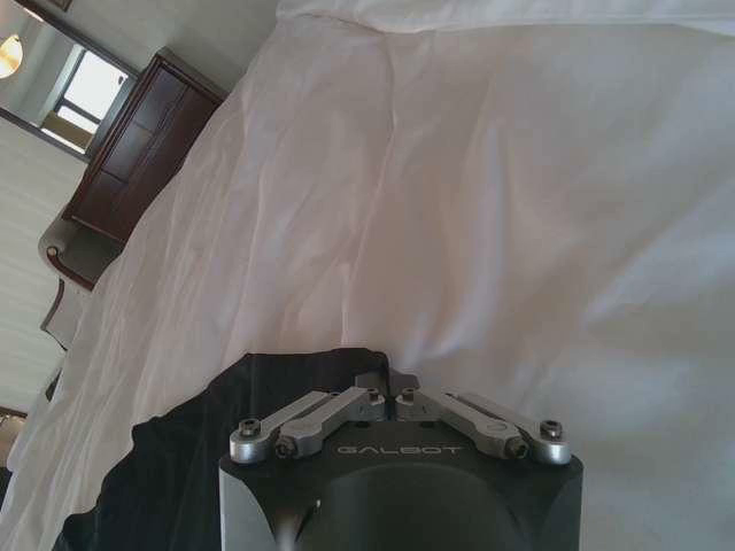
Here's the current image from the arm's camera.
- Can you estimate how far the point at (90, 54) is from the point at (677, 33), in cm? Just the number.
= 331.4
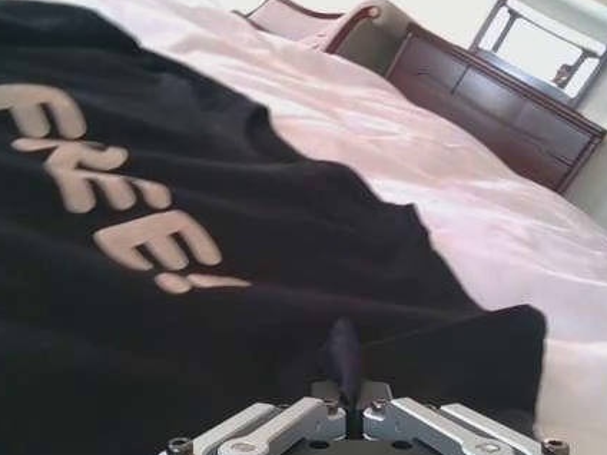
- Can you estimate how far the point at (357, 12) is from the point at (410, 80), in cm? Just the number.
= 44.9
